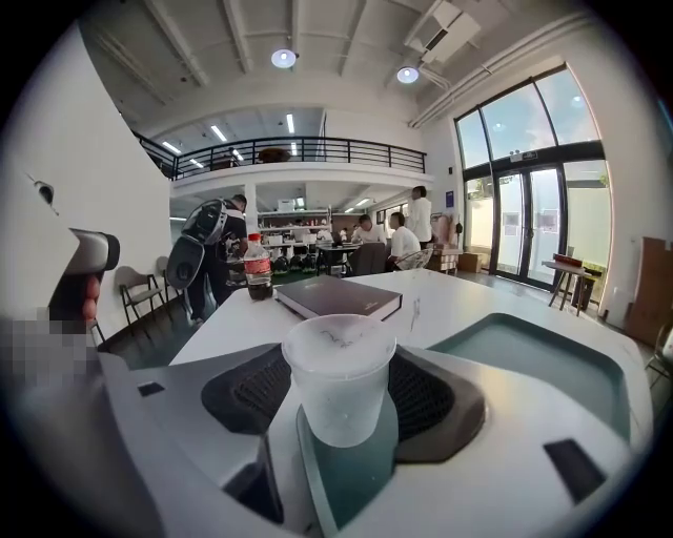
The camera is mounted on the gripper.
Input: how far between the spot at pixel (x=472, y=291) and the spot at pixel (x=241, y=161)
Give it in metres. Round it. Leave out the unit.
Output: 5.0
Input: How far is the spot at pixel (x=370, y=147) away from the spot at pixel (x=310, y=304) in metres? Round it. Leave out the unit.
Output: 4.9
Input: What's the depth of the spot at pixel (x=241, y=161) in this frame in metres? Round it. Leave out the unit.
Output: 3.3
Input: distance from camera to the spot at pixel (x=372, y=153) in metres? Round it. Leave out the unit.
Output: 3.8
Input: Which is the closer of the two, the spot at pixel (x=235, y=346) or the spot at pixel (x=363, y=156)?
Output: spot at pixel (x=235, y=346)
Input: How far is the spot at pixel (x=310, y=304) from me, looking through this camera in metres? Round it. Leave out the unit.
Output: 0.3
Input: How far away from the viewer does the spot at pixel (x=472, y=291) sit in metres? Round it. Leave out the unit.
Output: 0.3
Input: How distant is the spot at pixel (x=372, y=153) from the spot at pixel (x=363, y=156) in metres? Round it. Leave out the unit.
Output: 0.3
